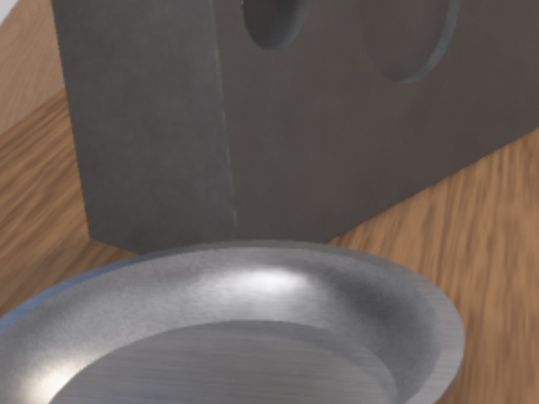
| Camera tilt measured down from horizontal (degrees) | 21° |
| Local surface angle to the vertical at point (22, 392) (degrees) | 44° |
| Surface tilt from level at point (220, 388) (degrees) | 0° |
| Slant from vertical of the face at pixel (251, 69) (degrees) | 0° |
